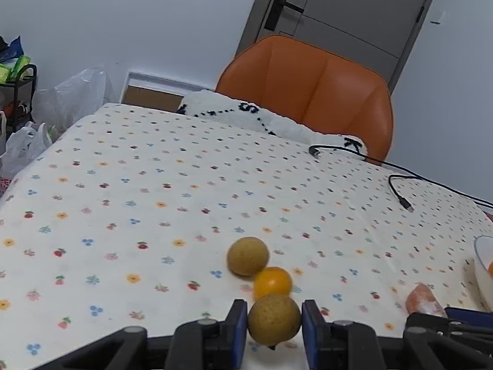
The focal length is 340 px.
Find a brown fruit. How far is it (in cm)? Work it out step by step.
Position in the image: (248, 255)
Edge pixels: (232, 272), (262, 241)
Size in the image = √((262 - 232)² + (272 - 241)²) = 43 px
Physical size ≈ 2.8 cm
Distance = focal length × physical size / size in the image = 340 × 2.8 / 43 = 22.1 cm
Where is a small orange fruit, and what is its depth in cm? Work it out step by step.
Position in the image: (274, 280)
Edge pixels: (253, 284), (291, 279)
Size in the image = √((291 - 253)² + (284 - 279)²) = 38 px
Physical size ≈ 2.4 cm
Distance = focal length × physical size / size in the image = 340 × 2.4 / 38 = 21.5 cm
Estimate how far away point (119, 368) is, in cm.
7.1
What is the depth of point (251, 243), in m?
0.222
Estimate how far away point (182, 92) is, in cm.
148.3
